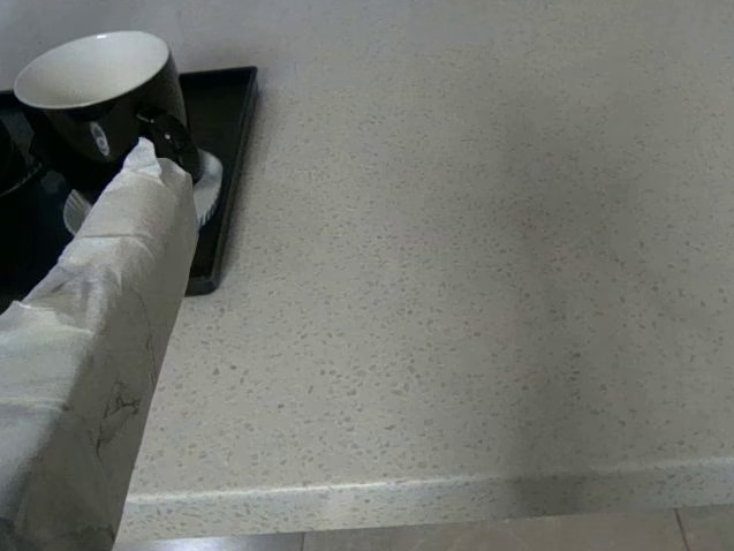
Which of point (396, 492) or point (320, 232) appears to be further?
point (320, 232)

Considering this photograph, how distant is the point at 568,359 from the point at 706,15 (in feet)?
1.314

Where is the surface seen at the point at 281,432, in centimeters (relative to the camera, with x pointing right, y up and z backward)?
(-3.9, -7.4, -35.7)

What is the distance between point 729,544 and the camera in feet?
3.483

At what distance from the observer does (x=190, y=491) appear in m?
0.343

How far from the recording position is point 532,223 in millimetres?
441

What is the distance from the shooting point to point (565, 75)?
0.558 meters

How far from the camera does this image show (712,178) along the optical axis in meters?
0.449

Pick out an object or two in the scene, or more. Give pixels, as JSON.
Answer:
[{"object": "cup", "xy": [101, 97]}]

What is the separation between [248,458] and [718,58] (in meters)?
0.459

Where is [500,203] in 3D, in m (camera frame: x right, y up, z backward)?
(0.084, 0.045, -0.457)

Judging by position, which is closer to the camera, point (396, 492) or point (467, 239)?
point (396, 492)

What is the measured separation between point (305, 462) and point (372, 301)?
0.333ft

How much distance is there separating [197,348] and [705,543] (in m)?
0.954

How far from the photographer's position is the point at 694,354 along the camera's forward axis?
357 millimetres

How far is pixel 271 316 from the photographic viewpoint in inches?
16.28

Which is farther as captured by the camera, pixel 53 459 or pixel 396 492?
pixel 396 492

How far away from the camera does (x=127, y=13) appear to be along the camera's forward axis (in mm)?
733
